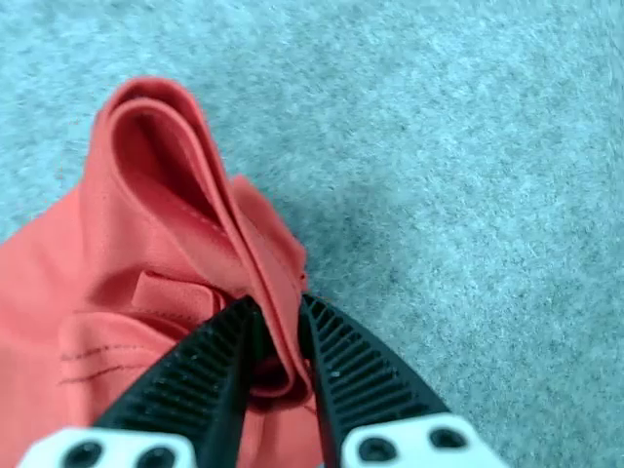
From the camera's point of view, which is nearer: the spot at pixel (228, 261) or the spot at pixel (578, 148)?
The spot at pixel (228, 261)
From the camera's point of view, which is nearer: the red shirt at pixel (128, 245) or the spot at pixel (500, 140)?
The red shirt at pixel (128, 245)
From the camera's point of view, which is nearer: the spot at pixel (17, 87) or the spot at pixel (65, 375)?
The spot at pixel (65, 375)
